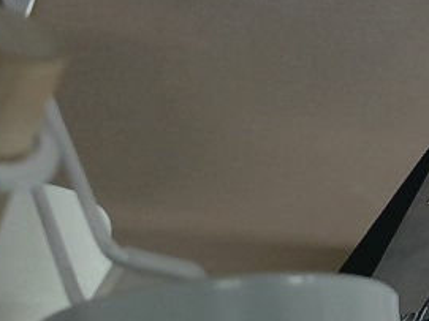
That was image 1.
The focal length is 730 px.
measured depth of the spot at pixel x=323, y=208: 42 centimetres
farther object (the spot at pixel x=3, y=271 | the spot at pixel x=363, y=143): the spot at pixel x=363, y=143
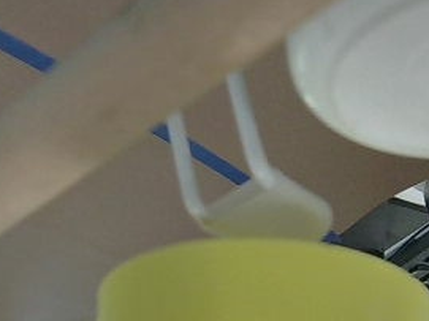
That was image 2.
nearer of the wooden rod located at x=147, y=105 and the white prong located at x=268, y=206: the wooden rod
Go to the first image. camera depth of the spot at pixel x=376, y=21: 35 centimetres
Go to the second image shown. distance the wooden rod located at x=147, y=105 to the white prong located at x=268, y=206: 6 centimetres
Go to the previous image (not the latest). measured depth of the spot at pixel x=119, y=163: 34 centimetres
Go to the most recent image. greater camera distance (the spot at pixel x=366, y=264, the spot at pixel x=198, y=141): the spot at pixel x=198, y=141
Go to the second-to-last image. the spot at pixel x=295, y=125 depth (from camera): 37 centimetres
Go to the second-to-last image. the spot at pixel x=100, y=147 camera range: 33 centimetres
